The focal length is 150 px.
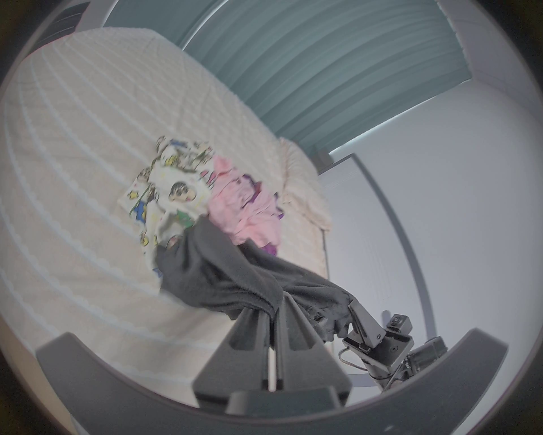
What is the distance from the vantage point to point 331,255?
0.771 metres

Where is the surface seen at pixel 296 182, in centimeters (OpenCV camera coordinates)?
(13.3, -18.3, 74.5)

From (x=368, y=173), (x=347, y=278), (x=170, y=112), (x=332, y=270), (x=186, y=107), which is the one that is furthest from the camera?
(x=368, y=173)

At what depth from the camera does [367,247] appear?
0.658 m

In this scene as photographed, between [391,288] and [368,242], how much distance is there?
0.256 m

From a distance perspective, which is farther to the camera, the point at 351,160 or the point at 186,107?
the point at 351,160

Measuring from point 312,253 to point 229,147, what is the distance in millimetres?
627

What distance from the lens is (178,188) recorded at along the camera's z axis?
0.818 ft

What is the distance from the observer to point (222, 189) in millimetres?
307

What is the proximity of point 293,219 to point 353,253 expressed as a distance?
0.369m

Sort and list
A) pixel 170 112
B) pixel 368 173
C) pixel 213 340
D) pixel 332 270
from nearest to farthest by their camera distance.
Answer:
1. pixel 213 340
2. pixel 170 112
3. pixel 332 270
4. pixel 368 173

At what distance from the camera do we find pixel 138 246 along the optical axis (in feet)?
0.688

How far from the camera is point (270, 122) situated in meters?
1.301

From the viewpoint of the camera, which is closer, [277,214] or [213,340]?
[213,340]

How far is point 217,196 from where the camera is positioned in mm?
295

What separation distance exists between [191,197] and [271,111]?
1.363 meters

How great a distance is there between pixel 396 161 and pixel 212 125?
3.777ft

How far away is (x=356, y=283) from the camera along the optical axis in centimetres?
59.6

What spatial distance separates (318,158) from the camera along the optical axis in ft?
4.437

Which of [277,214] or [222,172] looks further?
[277,214]

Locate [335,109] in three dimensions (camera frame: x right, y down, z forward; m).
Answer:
(0.616, -1.034, 1.131)

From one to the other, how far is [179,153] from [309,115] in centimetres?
139.9

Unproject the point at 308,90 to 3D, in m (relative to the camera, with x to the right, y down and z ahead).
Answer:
(0.331, -1.130, 1.028)
